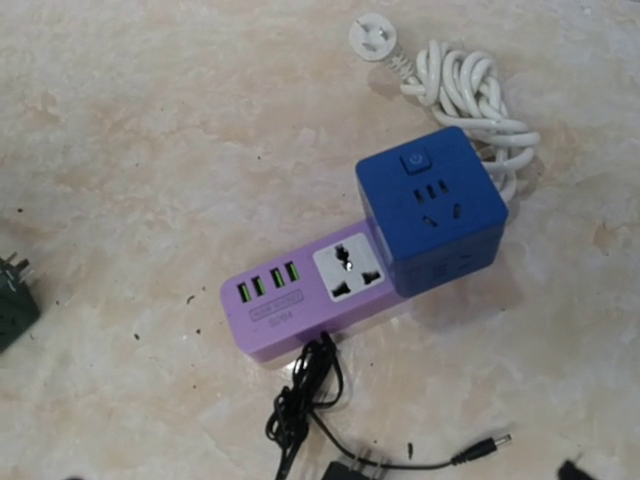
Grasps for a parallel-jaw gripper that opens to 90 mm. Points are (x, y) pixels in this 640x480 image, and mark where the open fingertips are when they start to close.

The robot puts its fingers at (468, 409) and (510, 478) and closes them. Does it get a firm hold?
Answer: Yes

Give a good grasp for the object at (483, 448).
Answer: [[473, 427], [486, 470]]

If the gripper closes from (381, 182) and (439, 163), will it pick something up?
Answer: No

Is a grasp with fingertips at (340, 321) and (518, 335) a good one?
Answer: No

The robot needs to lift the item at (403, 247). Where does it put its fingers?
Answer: [[346, 231], [493, 172]]

